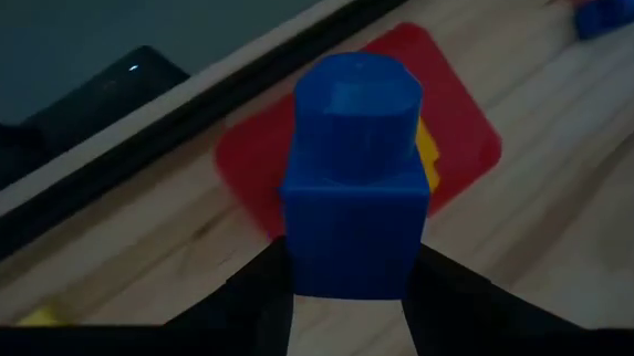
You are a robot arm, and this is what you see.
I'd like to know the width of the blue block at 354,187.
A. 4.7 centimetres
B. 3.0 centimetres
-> B.
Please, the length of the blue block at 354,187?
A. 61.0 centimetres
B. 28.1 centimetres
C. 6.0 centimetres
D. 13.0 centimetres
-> C.
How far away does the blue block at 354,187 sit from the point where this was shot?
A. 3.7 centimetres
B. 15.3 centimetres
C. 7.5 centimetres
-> C.
